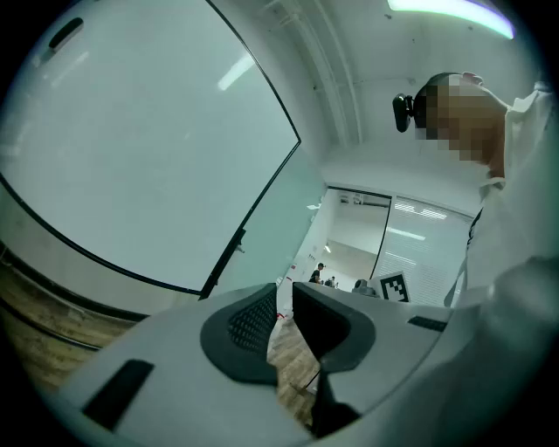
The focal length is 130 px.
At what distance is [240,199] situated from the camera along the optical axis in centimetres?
50.3

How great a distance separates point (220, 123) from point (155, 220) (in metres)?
0.368

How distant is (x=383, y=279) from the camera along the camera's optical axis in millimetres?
178

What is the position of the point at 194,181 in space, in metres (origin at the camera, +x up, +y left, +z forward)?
(0.125, 0.264, 0.360)

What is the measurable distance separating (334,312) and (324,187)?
1889 millimetres

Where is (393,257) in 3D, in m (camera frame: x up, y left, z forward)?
(-0.345, -1.096, 1.015)

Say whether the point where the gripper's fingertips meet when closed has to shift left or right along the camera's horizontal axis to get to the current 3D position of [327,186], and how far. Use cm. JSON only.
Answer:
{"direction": "right", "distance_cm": 68.8}

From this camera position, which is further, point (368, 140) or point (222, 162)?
point (368, 140)

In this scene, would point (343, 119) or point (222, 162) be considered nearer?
point (222, 162)

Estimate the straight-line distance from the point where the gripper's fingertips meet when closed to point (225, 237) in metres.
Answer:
0.440

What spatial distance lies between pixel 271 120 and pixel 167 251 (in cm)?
65.2

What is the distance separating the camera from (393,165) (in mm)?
1419

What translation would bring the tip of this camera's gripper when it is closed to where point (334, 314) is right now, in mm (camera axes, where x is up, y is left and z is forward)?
(3, -22, -50)

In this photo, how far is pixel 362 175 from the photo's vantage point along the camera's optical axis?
156.7cm

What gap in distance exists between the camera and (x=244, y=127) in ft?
1.416

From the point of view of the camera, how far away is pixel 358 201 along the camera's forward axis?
277.8 centimetres

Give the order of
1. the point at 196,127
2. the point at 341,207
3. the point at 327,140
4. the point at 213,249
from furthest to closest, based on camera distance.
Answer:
the point at 341,207 > the point at 327,140 > the point at 213,249 > the point at 196,127

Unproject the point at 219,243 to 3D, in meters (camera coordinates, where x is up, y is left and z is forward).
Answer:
(-0.084, 0.229, 0.477)

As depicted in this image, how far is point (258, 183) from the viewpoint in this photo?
548mm

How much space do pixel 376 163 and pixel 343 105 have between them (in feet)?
3.392

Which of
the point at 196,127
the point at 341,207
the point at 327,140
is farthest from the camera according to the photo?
the point at 341,207

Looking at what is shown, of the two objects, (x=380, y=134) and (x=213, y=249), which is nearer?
(x=213, y=249)

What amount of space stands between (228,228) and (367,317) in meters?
0.503

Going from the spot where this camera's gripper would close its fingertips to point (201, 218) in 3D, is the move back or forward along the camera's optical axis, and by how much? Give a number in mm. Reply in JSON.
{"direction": "forward", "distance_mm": 296}

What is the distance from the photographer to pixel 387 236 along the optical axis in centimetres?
111.4

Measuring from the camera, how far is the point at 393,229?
110.9 centimetres

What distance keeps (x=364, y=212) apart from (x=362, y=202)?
258 millimetres
